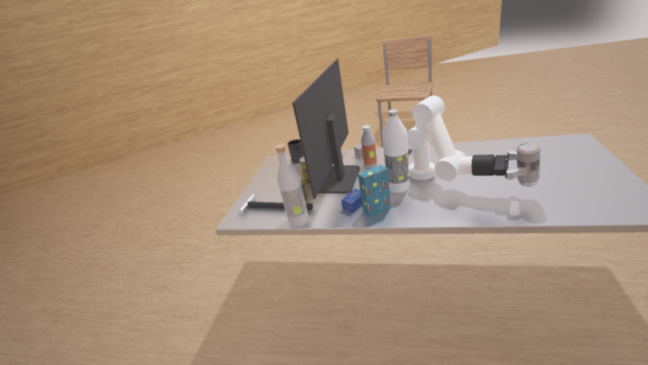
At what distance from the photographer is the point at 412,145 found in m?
1.31

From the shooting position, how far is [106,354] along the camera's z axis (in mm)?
1688

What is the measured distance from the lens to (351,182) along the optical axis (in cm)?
142.1

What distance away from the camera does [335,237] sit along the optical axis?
7.070 feet

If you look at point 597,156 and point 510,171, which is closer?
point 510,171

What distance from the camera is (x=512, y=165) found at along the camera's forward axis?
134.4cm

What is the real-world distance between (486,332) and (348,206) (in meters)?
0.84

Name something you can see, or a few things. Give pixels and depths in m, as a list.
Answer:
- mug [295, 150]: 1.649 m
- hammer [266, 205]: 1.360 m
- box [352, 201]: 1.237 m

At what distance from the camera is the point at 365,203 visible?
3.920 feet

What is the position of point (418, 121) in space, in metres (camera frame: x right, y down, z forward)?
(0.341, -0.221, 1.243)

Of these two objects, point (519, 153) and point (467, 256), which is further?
point (467, 256)

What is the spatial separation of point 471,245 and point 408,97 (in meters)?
1.39

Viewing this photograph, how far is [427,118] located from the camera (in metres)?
1.21

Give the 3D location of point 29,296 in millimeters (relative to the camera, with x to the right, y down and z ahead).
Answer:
(-1858, 718, 2168)

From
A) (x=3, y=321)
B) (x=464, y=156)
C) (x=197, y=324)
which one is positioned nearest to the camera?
(x=464, y=156)

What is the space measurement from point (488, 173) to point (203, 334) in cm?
148.4

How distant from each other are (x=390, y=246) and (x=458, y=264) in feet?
1.25

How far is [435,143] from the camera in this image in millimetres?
1208
